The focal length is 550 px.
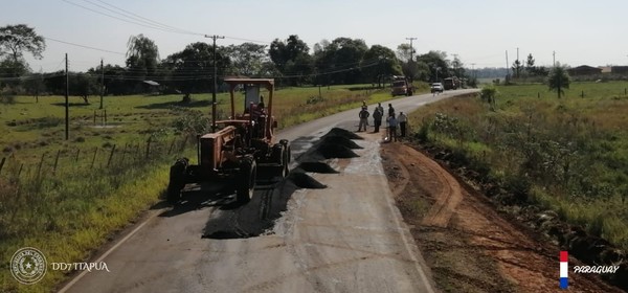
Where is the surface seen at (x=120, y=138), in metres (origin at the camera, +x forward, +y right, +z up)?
(40.56, -14.16, 0.58)

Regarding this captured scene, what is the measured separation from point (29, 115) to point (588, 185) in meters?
59.6

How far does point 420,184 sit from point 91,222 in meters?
9.48

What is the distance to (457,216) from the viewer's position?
13000 mm

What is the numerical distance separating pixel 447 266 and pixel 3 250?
769 centimetres

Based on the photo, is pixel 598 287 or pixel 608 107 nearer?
pixel 598 287

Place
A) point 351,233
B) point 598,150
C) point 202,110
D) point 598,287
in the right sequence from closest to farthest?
point 598,287, point 351,233, point 598,150, point 202,110

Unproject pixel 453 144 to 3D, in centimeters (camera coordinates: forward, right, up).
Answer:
(2330, 588, 7)

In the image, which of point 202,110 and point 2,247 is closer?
point 2,247

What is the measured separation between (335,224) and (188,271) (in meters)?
3.90

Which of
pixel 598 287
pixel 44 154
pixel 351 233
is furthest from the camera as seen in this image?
pixel 44 154

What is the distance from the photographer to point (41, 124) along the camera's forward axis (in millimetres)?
53062

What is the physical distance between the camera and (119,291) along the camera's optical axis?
8.27 metres

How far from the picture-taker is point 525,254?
1026 centimetres

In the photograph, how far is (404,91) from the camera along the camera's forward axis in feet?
222

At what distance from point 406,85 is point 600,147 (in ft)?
143

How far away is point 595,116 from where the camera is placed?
121 ft

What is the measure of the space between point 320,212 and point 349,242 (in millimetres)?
2402

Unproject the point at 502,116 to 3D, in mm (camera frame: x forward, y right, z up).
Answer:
(39750, 13572, 2143)

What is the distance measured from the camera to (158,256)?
987 centimetres

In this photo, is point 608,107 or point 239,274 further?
point 608,107

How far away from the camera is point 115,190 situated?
1412 cm

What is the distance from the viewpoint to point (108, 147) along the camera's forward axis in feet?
118
